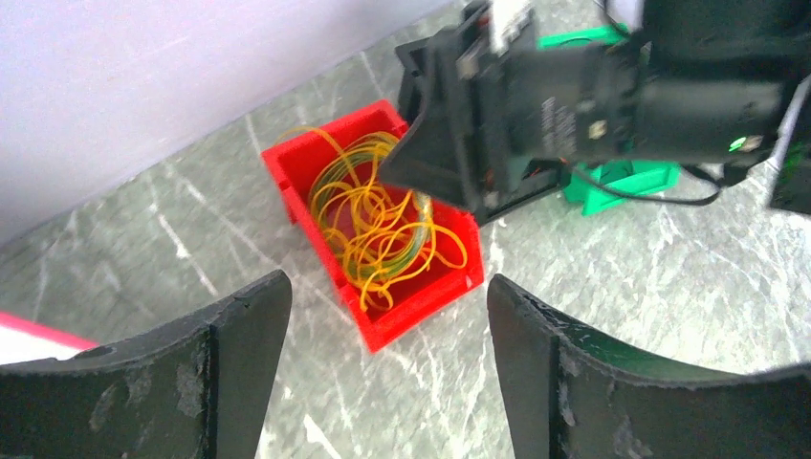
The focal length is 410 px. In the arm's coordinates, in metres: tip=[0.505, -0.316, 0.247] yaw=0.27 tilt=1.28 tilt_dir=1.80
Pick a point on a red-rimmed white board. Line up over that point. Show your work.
Red-rimmed white board: pixel (32, 341)
Going straight down, the gripper lands at: (358, 350)
Gap right in the picture: about -0.178 m
Gap up in the picture: about -0.015 m (measured parallel to the ground, though from here the point appears above the landing spot)
Picture right, in the arm's axes = (cos(yaw), sin(yaw)) = (cos(0.27), sin(0.27)) = (0.964, 0.267)
Picture up, in the arm's axes = (-sin(yaw), cos(yaw)) = (-0.267, 0.964)
Move = gap right * picture right + gap up * picture up = -0.178 * (0.964, 0.267) + (-0.015) * (-0.267, 0.964) = (-0.168, -0.062) m
Target = tip + move = (0.505, -0.316) + (-0.168, -0.062) = (0.337, -0.378) m
Distance to move = sqrt((-0.168)^2 + (-0.062)^2) = 0.179 m
Lined up before moving (within 0.02 m)? 0.179 >= 0.02, so no
